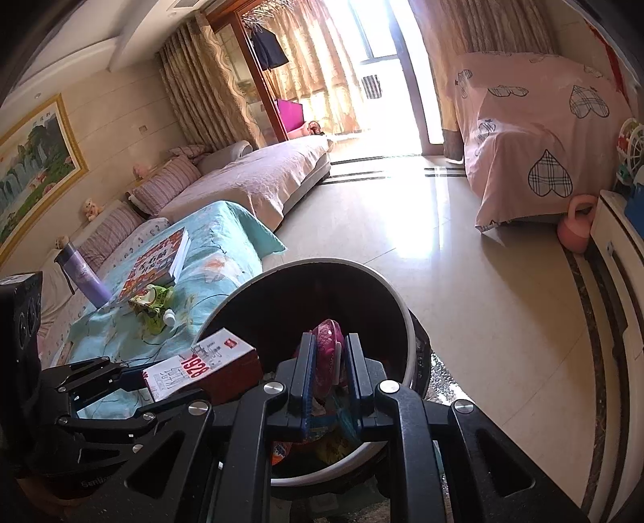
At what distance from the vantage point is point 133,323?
0.33 meters

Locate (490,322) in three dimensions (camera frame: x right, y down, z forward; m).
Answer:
(0.496, 0.141, 0.627)

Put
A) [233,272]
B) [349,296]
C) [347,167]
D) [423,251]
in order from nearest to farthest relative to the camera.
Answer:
1. [349,296]
2. [233,272]
3. [423,251]
4. [347,167]

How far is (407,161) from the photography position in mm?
1775

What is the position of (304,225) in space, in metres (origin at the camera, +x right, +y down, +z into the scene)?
(-0.132, -0.294, 1.420)

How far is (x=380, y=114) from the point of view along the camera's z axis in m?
2.67

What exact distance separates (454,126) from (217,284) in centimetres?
178.0

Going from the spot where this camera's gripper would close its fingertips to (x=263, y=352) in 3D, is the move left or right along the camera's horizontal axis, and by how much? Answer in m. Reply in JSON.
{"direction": "left", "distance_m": 0.075}

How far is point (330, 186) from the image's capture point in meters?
1.79

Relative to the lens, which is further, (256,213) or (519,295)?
(256,213)

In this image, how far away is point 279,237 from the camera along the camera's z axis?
1.39 m

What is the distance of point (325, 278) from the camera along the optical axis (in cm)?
24.7

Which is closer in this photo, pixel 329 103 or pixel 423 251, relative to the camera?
pixel 423 251

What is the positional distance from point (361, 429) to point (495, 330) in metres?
0.73

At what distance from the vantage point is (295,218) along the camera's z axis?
1534 mm

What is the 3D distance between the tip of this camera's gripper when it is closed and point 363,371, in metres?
0.04

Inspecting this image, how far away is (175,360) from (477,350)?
702 millimetres

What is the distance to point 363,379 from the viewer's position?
0.08 meters

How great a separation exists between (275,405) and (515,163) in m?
0.99

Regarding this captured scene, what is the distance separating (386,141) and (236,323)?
273.8cm

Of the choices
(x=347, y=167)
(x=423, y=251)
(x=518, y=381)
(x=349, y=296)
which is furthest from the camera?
(x=347, y=167)

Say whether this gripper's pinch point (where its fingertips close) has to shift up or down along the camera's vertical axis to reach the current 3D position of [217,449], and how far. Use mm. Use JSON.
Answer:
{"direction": "down", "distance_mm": 21}

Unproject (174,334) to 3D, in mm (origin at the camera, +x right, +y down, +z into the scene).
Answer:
(-193, 73, 264)

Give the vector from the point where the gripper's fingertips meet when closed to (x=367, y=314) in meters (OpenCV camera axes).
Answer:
(0.037, -0.001, 0.105)

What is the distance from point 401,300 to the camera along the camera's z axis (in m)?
0.17

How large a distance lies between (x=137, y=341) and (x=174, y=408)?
0.27 metres

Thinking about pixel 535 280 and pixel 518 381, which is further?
pixel 535 280
